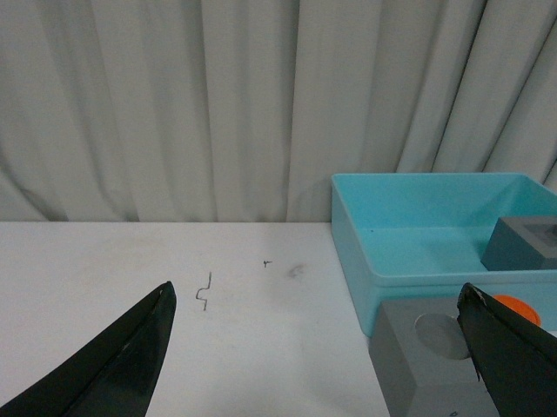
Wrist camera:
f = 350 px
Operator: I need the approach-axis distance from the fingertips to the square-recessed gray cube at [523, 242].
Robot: 0.274 m more.
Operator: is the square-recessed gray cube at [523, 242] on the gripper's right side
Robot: yep
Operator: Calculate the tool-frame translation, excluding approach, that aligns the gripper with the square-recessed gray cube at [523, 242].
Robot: Go 0.296 m right and 0.176 m down.
